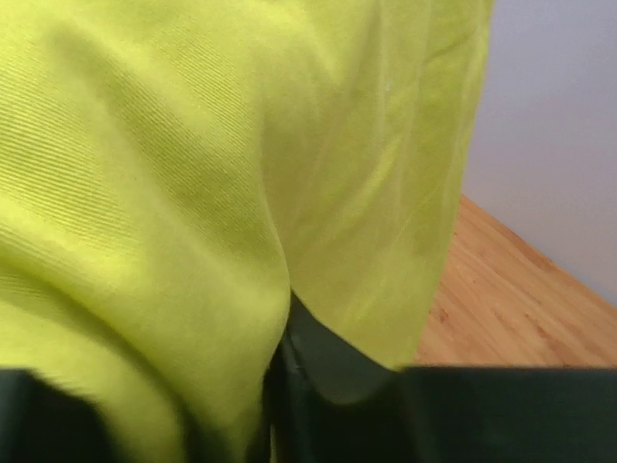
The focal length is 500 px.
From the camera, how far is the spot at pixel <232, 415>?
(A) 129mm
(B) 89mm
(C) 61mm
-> (B)
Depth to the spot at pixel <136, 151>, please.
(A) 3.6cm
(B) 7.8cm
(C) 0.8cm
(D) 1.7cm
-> (B)
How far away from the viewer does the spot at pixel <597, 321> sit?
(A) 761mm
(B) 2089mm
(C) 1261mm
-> (A)
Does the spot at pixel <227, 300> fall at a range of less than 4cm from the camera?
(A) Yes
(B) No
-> (B)
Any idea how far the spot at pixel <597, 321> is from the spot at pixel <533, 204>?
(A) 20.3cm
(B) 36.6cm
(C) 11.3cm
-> (A)
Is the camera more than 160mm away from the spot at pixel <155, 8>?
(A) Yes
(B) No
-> (B)
